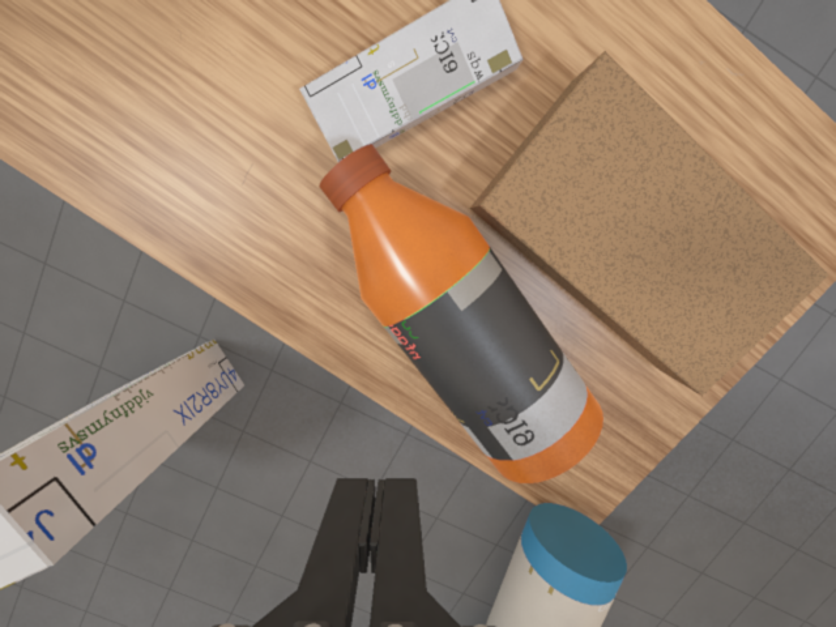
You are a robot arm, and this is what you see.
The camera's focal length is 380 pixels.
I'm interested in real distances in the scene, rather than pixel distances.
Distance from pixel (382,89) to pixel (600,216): 5 inches
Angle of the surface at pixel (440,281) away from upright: 81 deg
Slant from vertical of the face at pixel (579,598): 80 deg
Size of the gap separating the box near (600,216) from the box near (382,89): 1 inch
